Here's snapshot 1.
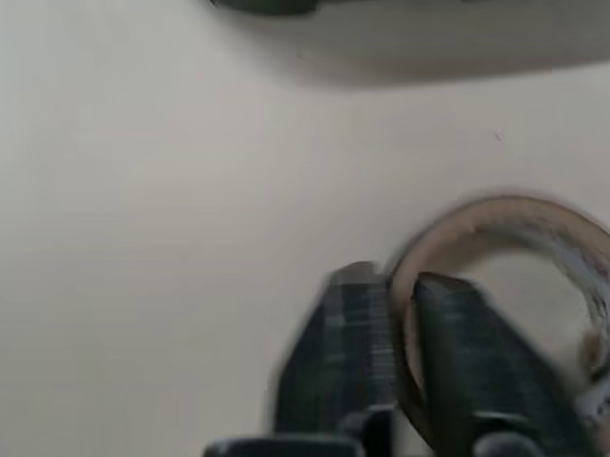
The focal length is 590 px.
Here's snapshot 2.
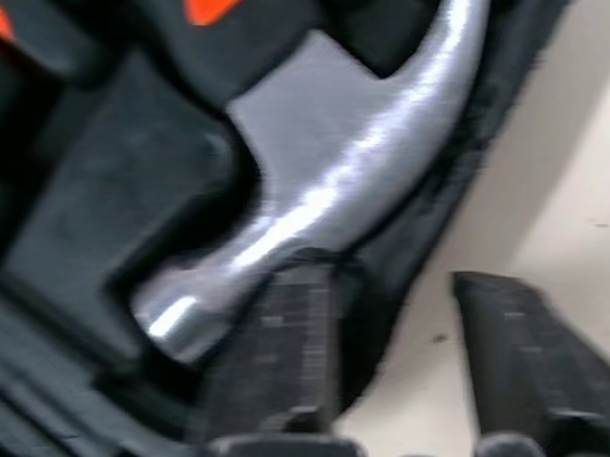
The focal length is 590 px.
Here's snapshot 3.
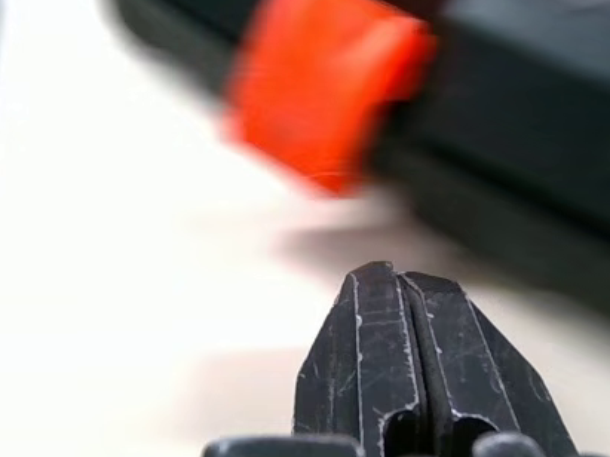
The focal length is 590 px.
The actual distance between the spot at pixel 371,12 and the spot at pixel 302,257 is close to 5cm.
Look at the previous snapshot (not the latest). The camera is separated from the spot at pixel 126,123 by 11cm.
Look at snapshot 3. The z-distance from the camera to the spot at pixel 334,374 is 7cm.
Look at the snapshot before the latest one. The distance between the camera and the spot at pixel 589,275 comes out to 12cm.
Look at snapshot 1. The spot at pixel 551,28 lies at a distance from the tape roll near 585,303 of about 5cm.
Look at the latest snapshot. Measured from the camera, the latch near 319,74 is 12cm away.
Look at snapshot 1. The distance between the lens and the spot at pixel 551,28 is 11cm.
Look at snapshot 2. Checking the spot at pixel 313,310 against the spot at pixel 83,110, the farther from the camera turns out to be the spot at pixel 83,110.
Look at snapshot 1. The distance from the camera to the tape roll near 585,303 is 11cm.
